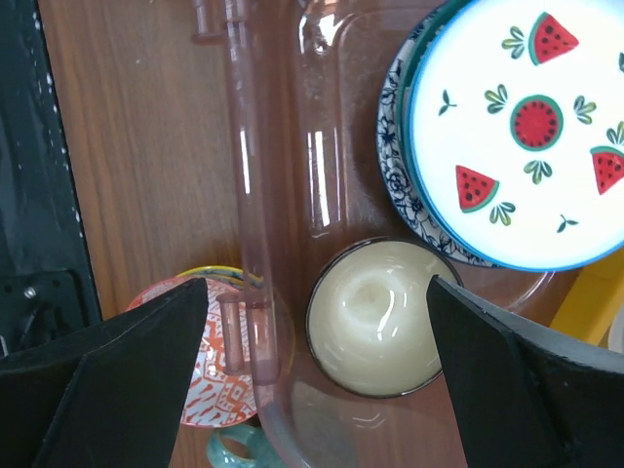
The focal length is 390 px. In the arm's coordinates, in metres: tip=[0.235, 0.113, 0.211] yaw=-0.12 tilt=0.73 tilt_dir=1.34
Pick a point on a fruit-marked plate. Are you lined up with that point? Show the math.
Fruit-marked plate: at (519, 165)
Going straight down, the gripper lands at: (296, 226)
Error right in the image ≈ 0.161 m
Error up in the image ≈ 0.054 m
Image right, in the arm's axes = (cos(yaw), sin(yaw)) = (cos(-0.12), sin(-0.12)) = (0.993, -0.120)
Image up, in the arm's axes = (-sin(yaw), cos(yaw)) = (0.120, 0.993)
Move = error right * image right + error up * image up = 0.161 * (0.993, -0.120) + 0.054 * (0.120, 0.993) = (0.166, 0.034) m
Goal = tip + move = (0.235, 0.113) + (0.166, 0.034) = (0.401, 0.147) m
Length of the move = sqrt(0.166^2 + 0.034^2) = 0.169 m
Lined up (within 0.02 m)? 0.169 >= 0.02, so no
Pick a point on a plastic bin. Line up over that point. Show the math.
Plastic bin: at (308, 62)
Going straight down, the gripper lands at: (296, 226)
Error right in the image ≈ 0.010 m
Error up in the image ≈ 0.141 m
Image right, in the arm's axes = (cos(yaw), sin(yaw)) = (cos(-0.12), sin(-0.12)) = (0.993, -0.120)
Image up, in the arm's axes = (-sin(yaw), cos(yaw)) = (0.120, 0.993)
Move = error right * image right + error up * image up = 0.010 * (0.993, -0.120) + 0.141 * (0.120, 0.993) = (0.027, 0.139) m
Goal = tip + move = (0.235, 0.113) + (0.027, 0.139) = (0.262, 0.252) m
Length of the move = sqrt(0.027^2 + 0.139^2) = 0.142 m
Lined up to begin with (within 0.02 m)? 0.142 >= 0.02, so no
